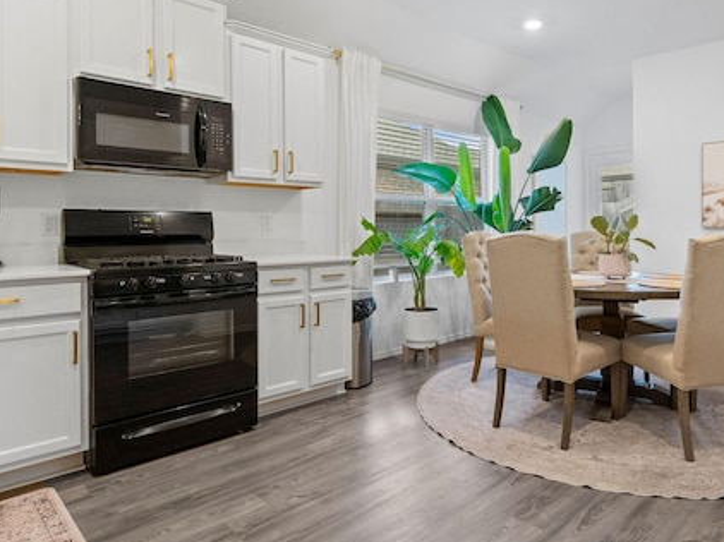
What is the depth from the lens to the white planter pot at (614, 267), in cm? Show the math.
Opposite edges: (597, 265), (631, 265)
True size parallel to the image plane ~ 21.6 cm
Size in pixels = 631 - 597 = 34 px
Focal length ~ 530 px
Depth = focal length * true size / size in pixels = 530 * 21.6 / 34 = 336.7 cm
